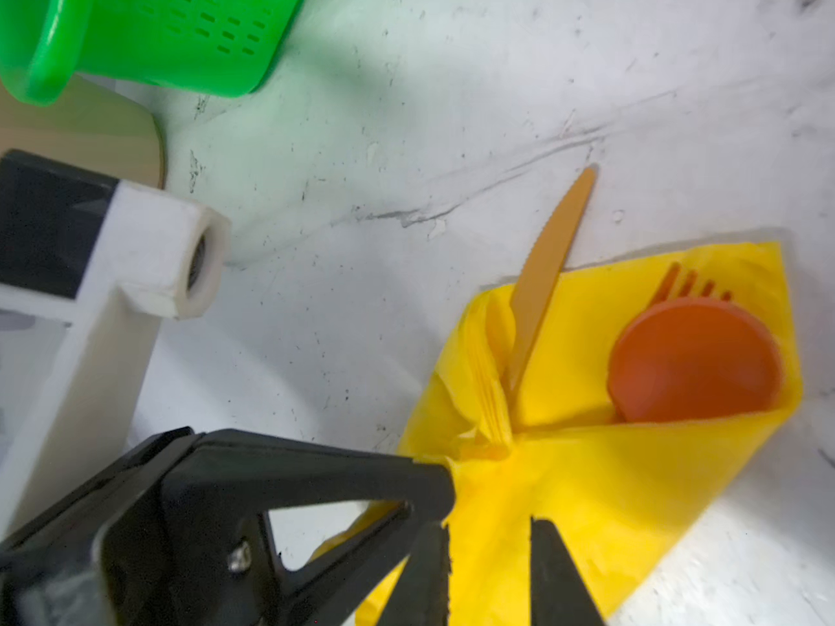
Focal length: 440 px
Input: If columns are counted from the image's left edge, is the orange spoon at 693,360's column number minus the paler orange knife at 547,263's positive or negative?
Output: Positive
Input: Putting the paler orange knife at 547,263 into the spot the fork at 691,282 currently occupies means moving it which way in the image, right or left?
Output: Right
